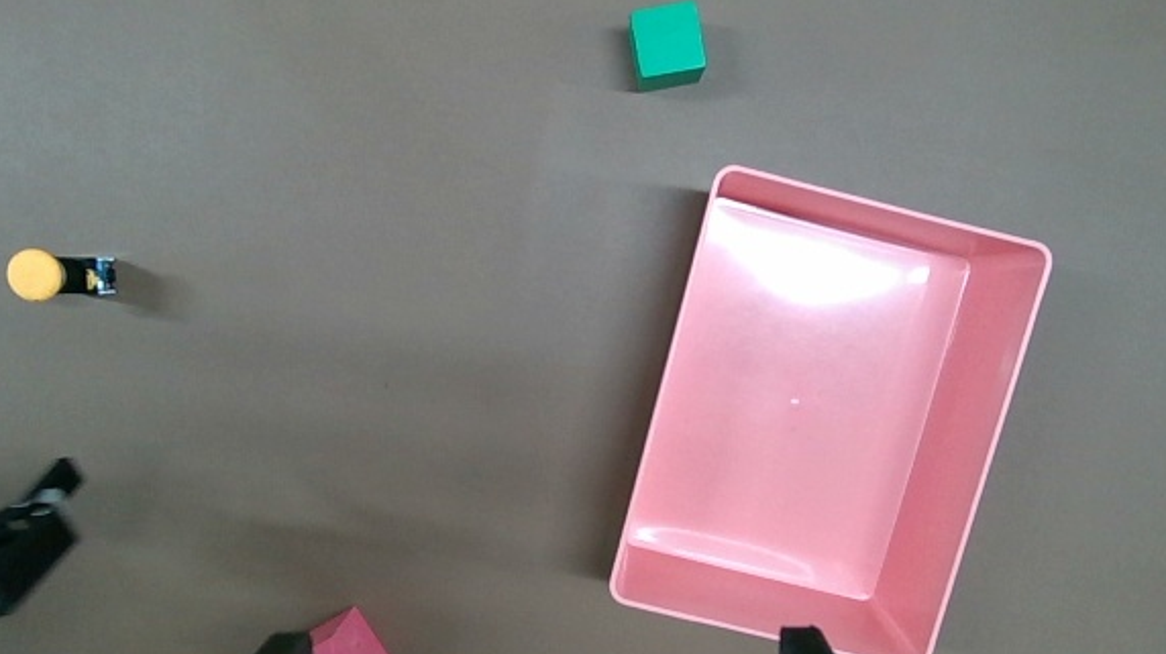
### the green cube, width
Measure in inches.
~2.0 inches

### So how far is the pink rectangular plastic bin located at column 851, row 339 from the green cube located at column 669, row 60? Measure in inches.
~10.4 inches

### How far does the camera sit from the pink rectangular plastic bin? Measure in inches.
~25.4 inches

